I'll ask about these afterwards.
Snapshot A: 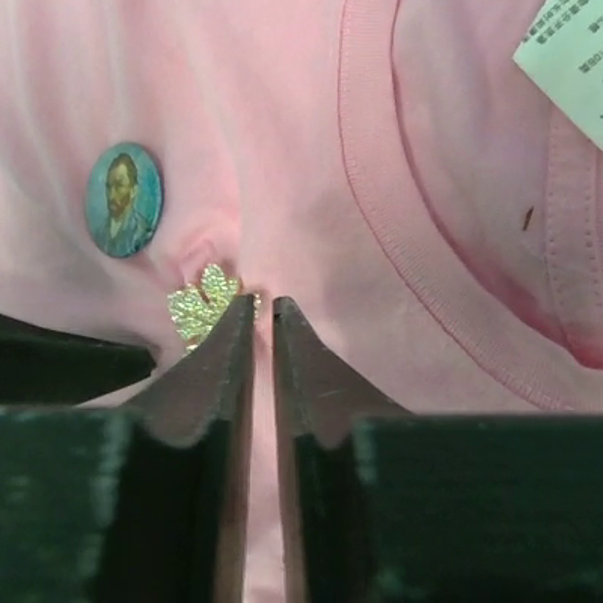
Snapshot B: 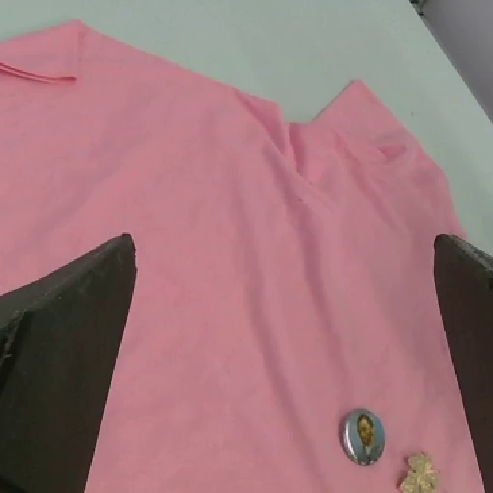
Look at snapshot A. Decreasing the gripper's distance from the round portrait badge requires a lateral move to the left.
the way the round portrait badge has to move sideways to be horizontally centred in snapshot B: left.
